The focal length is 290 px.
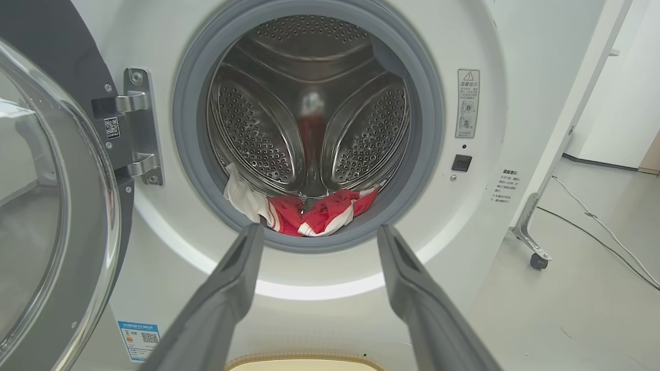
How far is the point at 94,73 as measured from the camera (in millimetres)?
229

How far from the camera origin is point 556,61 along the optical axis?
0.287 meters

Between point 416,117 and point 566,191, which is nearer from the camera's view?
point 416,117

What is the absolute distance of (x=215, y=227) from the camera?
37.3 cm

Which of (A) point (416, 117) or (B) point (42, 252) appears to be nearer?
(B) point (42, 252)

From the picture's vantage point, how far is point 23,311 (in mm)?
198

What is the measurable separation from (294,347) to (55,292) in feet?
1.128

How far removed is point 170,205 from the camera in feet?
1.159

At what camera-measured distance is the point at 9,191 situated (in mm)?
174

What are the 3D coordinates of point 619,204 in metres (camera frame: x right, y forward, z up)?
(1.681, 1.595, -0.107)

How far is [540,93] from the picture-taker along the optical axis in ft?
0.985

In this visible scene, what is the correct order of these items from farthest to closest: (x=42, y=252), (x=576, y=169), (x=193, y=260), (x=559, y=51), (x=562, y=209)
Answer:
(x=576, y=169), (x=562, y=209), (x=193, y=260), (x=559, y=51), (x=42, y=252)

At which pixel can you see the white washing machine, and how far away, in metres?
(535,68), 0.289 metres

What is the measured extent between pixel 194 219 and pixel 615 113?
3.034 meters

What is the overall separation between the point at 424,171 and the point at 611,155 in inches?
115.66

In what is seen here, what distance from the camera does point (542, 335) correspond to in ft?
2.288

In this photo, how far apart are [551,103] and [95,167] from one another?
421 millimetres

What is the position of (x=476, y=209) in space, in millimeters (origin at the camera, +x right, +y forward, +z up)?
(183, 357, -31)
